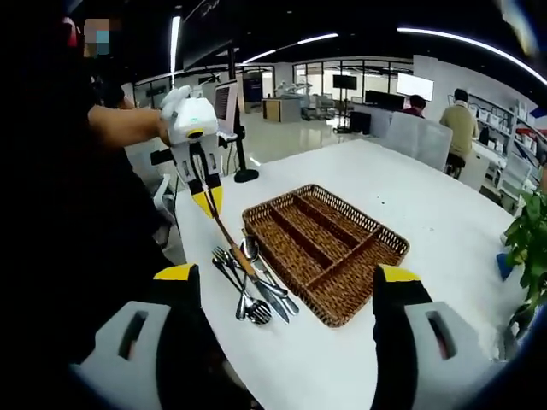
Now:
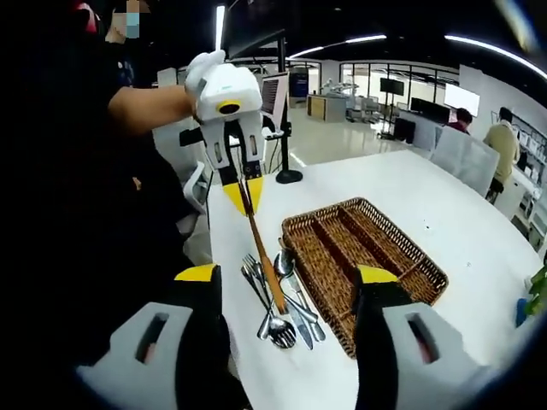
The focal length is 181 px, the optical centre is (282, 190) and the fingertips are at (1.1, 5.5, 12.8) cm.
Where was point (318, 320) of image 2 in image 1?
[288, 295]
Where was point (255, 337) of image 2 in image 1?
[234, 319]
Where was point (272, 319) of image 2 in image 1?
[246, 300]
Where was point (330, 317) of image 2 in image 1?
[298, 290]
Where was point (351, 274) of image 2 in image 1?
[312, 251]
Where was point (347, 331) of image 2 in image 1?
[317, 300]
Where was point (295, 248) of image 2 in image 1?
[257, 234]
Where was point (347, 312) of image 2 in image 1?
[312, 281]
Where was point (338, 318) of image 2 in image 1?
[307, 289]
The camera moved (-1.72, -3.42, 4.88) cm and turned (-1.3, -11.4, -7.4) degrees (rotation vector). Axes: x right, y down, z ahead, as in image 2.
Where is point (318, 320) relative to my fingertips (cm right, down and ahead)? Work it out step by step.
Match in image 1: (288, 295)
Lens distortion: too large to triangulate
Estimated depth ≈ 26.2 cm
Right of the camera ≈ 6.5 cm
Down from the camera ≈ 23.8 cm
From the fingertips = (right, down, depth) - fingertips = (6.5, 23.8, 26.2) - (1.1, 5.5, 12.8) = (5.4, 18.3, 13.4) cm
Is that point where the fingertips would close? no
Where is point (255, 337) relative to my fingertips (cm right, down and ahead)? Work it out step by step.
Match in image 1: (234, 319)
Lens distortion: too large to triangulate
Estimated depth ≈ 22.8 cm
Right of the camera ≈ -4.7 cm
Down from the camera ≈ 25.1 cm
From the fingertips = (right, down, depth) - fingertips = (-4.7, 25.1, 22.8) - (1.1, 5.5, 12.8) = (-5.8, 19.6, 10.0) cm
Is that point where the fingertips would close? no
